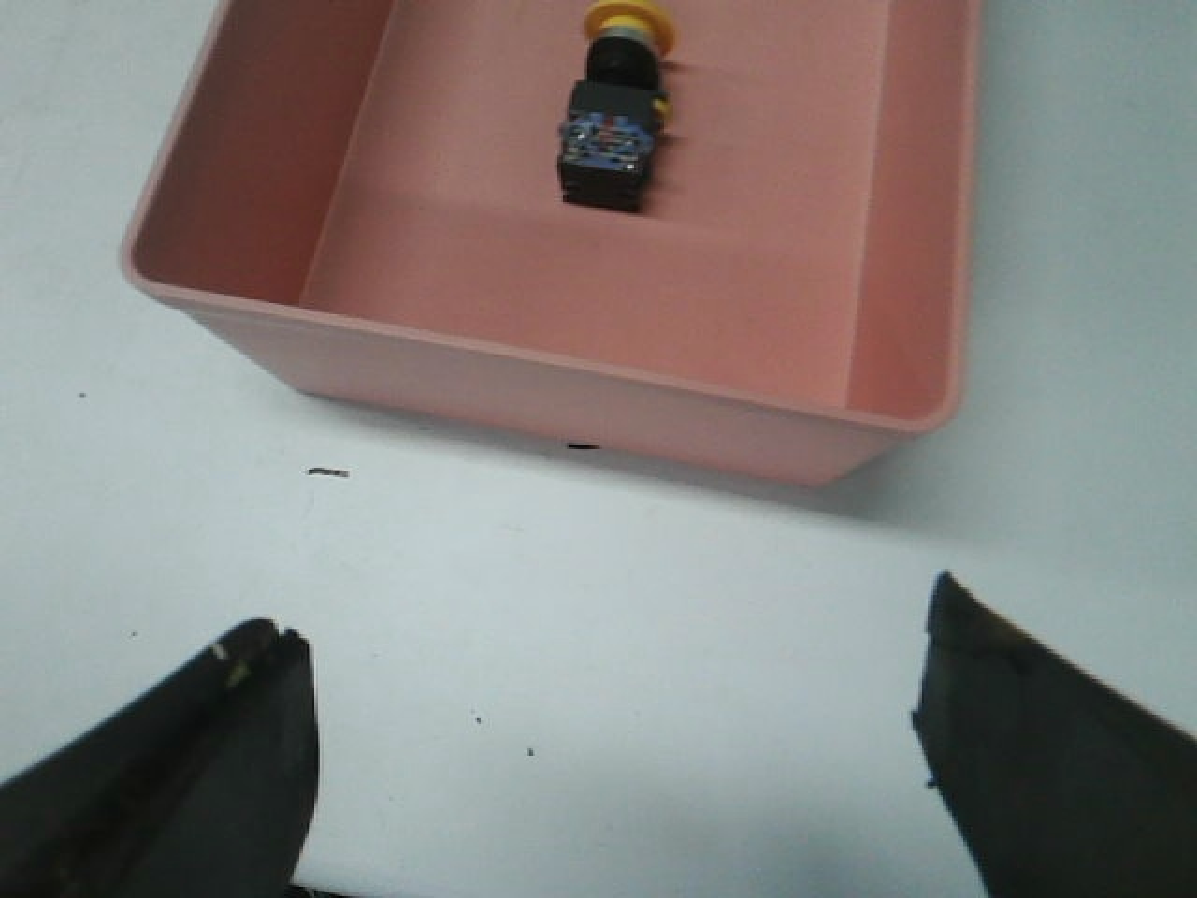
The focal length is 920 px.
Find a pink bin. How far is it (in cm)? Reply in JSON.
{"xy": [563, 384], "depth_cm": 27.2}
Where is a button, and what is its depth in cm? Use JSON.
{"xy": [616, 116], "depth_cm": 36.1}
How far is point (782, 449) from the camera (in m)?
0.295
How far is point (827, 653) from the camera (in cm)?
32.8
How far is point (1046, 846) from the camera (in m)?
0.087
